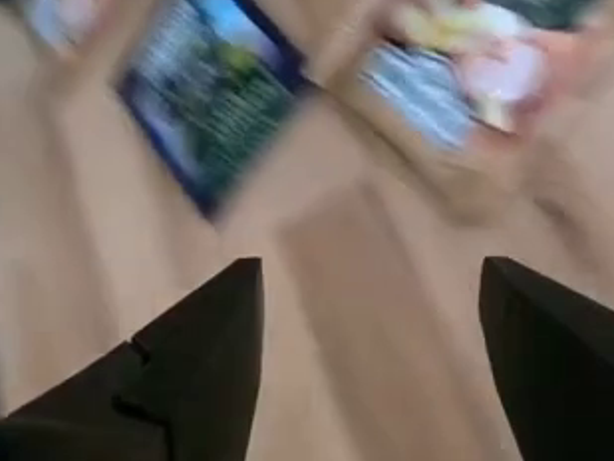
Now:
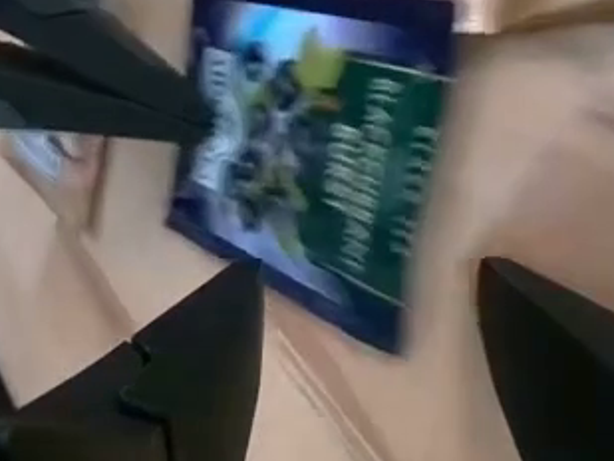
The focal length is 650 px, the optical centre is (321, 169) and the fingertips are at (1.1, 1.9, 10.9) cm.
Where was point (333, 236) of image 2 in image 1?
[205, 149]
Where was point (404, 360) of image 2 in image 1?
[214, 227]
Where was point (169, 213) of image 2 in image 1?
[117, 80]
